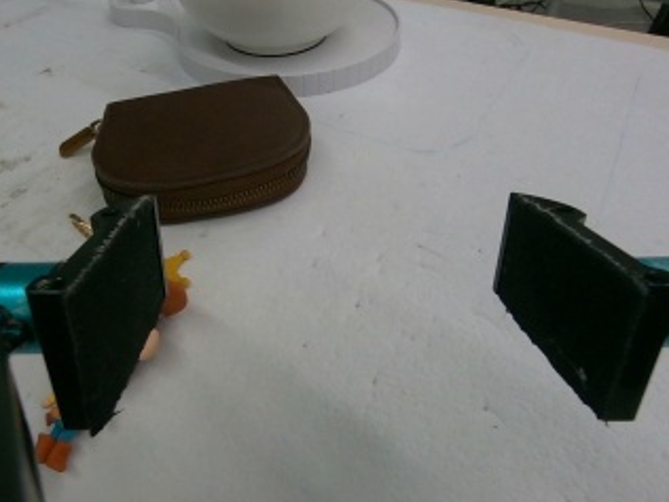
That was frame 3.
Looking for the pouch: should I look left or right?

left

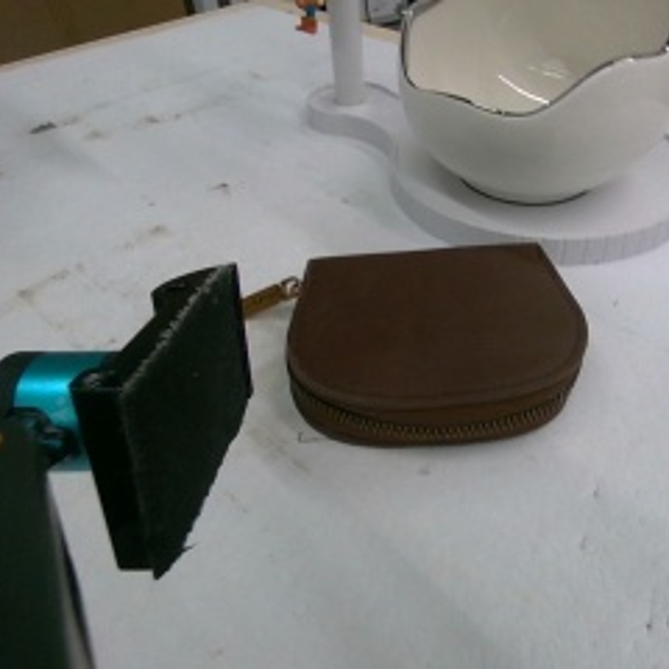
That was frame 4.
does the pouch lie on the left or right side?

right

